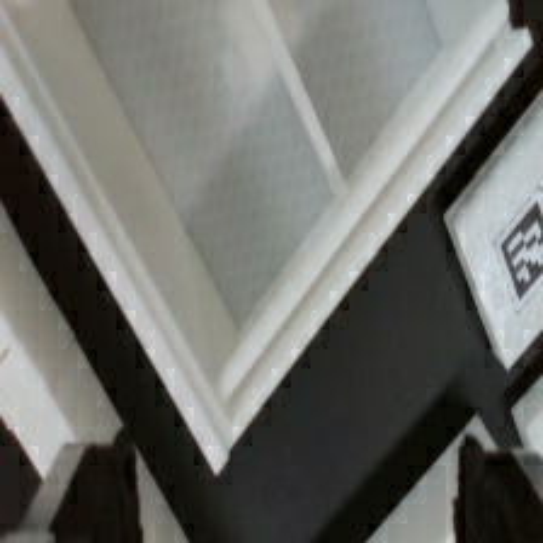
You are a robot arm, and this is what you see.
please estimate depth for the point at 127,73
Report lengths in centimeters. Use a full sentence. The camera is separated from the point at 127,73 by 17.4cm.
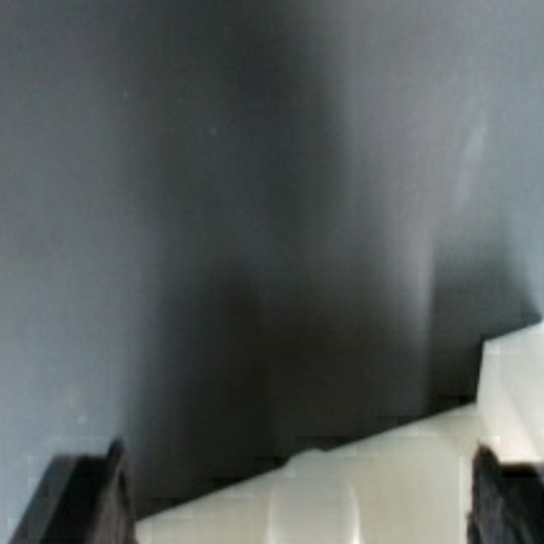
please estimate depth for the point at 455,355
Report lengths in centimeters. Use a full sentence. The camera is separated from the point at 455,355 by 12.6cm.
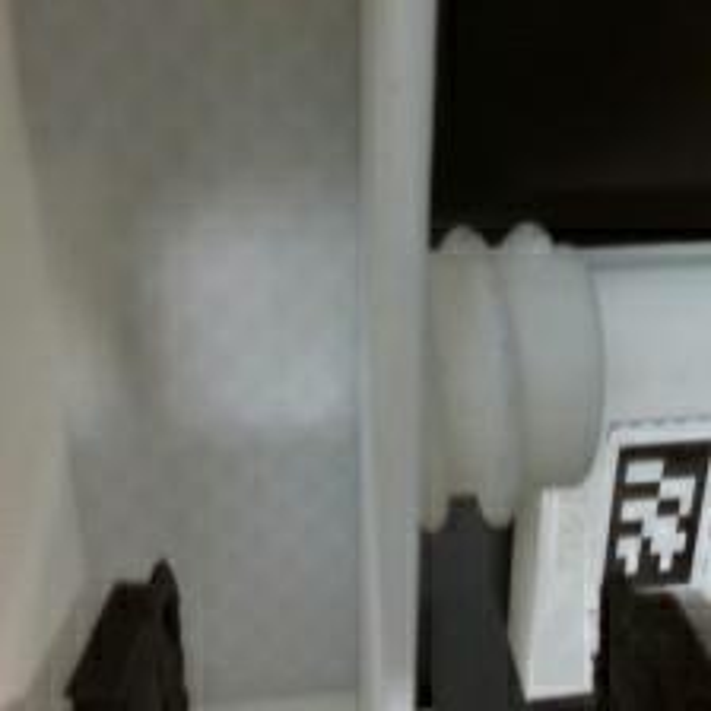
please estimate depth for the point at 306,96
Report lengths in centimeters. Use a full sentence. The camera is separated from the point at 306,96 by 9.1cm.
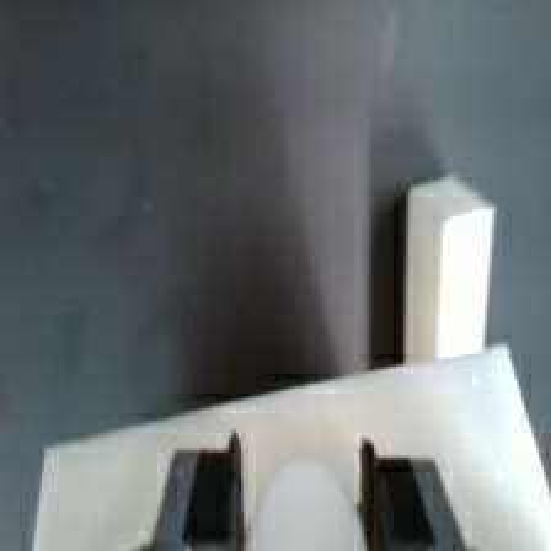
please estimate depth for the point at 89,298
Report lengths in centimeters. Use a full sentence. The camera is separated from the point at 89,298 by 16.6cm.
